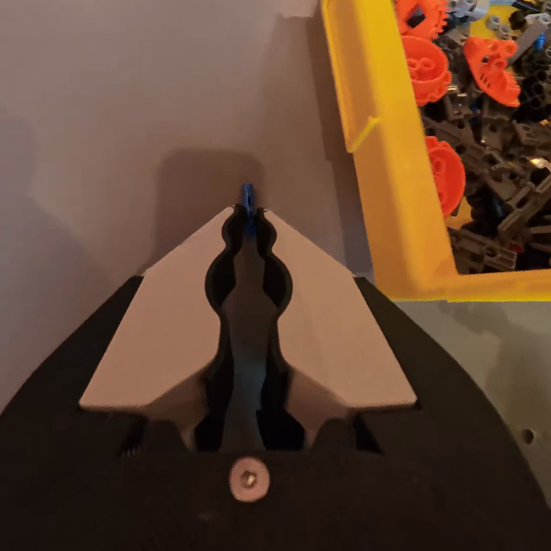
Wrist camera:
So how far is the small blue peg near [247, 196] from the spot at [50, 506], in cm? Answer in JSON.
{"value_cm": 12.2}
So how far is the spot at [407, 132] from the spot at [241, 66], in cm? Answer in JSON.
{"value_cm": 9.8}
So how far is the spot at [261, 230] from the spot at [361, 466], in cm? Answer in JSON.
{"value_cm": 8.3}
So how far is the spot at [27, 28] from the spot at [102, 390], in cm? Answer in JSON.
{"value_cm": 18.0}
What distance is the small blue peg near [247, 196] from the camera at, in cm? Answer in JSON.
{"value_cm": 15.0}
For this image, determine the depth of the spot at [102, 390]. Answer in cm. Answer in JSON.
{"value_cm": 6.7}
